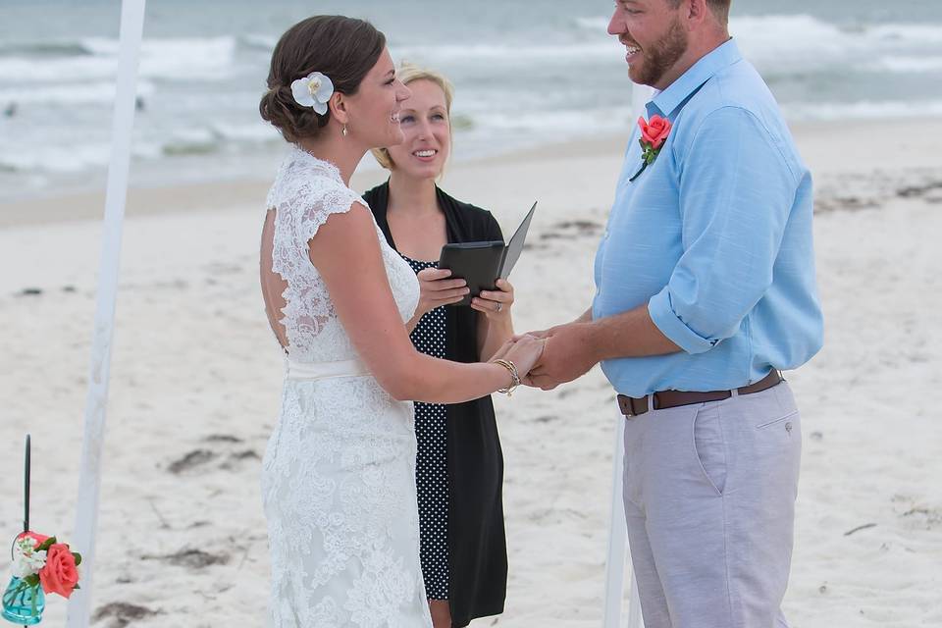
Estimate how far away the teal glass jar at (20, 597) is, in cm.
551.2
